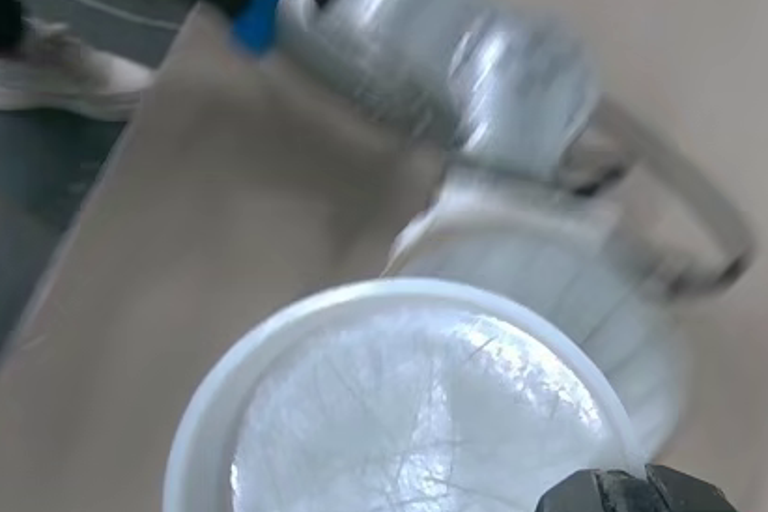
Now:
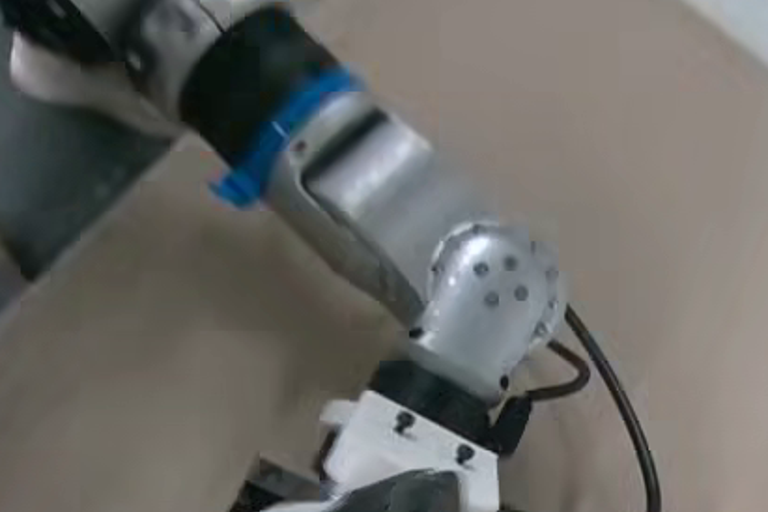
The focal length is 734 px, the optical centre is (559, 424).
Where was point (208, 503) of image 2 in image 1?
hidden
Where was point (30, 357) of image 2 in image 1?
[102, 270]
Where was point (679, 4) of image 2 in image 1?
out of view
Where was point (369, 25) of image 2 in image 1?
out of view
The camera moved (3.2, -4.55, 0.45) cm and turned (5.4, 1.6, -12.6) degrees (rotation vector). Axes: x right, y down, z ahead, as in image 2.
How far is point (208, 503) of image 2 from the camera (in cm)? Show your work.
In image 1: hidden, so can't triangulate
Estimated depth ≈ 27.9 cm
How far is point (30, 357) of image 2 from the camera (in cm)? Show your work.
In image 1: (102, 270)
Lens distortion: small
With the camera's turn undone = (102, 270) rotated by (-5.4, -1.6, 12.6) degrees = (121, 241)
Shift in y = 241 − 357 = -116 px
Pixels from centre = 241 − 424 = -183 px
Depth = (focal length × move down − pixels from centre × move ahead) / shift = (734 × (-4.55) − (-183) × 0.45) / (-116) = (-3339.7 − (-82.35)) / (-116) = -3257.35 / (-116) = 28.1 cm
